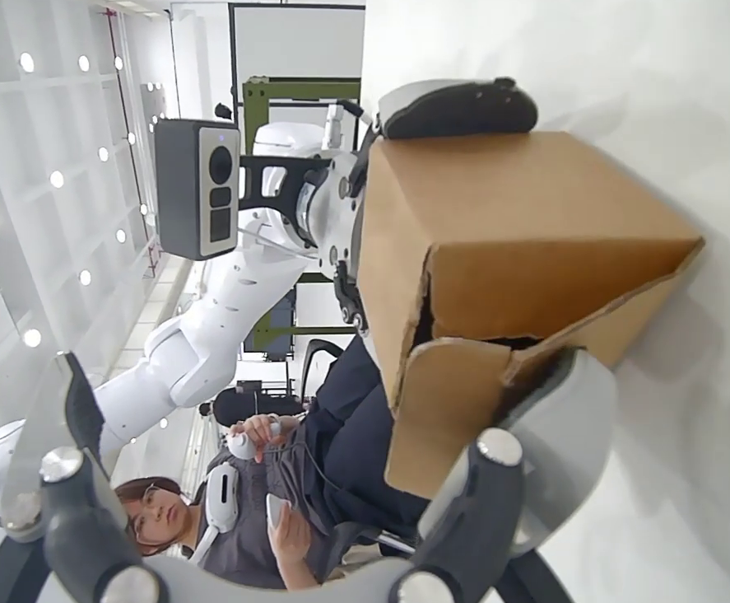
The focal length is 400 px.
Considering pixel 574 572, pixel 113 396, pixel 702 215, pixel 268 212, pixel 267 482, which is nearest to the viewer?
pixel 702 215

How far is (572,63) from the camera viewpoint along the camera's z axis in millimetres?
173

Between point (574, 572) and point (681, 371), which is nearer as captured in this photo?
point (681, 371)

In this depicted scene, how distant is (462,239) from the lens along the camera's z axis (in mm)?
108

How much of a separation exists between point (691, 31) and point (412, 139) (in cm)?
8.8

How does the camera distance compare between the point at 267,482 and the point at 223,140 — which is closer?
the point at 223,140

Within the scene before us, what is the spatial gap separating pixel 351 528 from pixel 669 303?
2.271 feet

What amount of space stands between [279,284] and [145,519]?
82.7cm

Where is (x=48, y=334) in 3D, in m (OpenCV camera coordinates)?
(-4.115, 0.400, 4.389)

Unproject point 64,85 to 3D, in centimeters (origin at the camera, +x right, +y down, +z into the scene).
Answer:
(-405.9, -300.0, 468.1)

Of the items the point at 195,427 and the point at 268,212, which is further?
the point at 195,427

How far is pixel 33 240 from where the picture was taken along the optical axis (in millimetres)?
4196

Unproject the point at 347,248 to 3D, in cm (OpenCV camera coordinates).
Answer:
(-1.1, -3.2, 22.8)

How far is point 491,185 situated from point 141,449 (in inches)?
231.42

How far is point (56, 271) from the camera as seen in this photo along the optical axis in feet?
15.02

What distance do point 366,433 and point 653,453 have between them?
1.984 feet

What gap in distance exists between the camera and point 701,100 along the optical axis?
0.12m

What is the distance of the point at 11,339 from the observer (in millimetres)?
3935

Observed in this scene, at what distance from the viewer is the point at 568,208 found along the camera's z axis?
4.87 inches

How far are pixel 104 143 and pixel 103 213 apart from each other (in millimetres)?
1096

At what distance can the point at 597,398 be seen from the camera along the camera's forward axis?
8.9 centimetres

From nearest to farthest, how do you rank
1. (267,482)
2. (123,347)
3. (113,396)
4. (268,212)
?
(268,212), (113,396), (267,482), (123,347)

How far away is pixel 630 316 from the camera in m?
0.12
